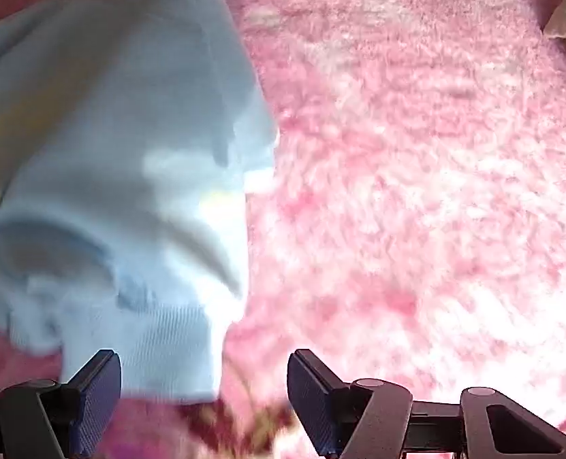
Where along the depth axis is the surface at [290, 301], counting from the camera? 0.31 metres
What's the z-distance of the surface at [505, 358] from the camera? 0.32 metres
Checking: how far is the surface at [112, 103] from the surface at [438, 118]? 0.24 metres
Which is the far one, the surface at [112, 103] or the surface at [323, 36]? The surface at [323, 36]
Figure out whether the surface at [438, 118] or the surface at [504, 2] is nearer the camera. The surface at [438, 118]
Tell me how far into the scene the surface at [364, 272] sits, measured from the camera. 0.32 metres
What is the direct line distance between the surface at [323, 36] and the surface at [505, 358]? 0.27 metres
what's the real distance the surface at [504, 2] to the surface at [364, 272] 0.33 metres
